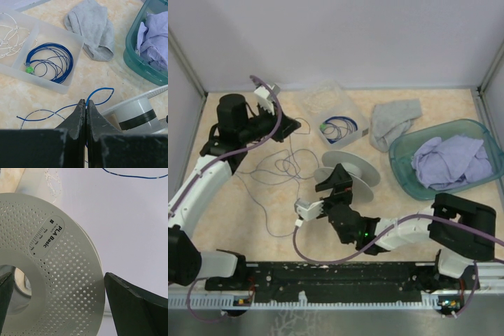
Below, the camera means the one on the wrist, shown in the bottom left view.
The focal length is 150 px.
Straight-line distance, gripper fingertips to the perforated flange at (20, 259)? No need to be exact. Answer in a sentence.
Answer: From the end effector fingertips to the perforated flange at (20, 259) it is 42 mm.
